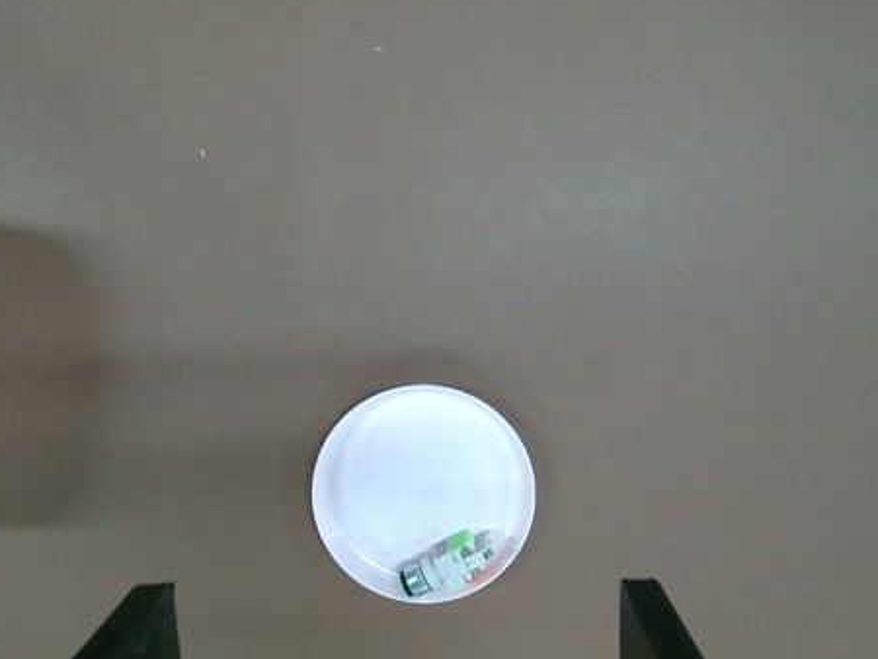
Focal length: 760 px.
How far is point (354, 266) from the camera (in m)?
0.624
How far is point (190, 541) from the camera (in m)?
0.641
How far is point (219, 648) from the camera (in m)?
0.647
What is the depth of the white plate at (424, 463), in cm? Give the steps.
Physical size: about 18.3 cm
Opposite edges: (313, 494), (533, 494)
Size in the image = 533 - 313 = 220 px
Depth = focal length * physical size / size in the image = 760 * 18.3 / 220 = 63.2 cm
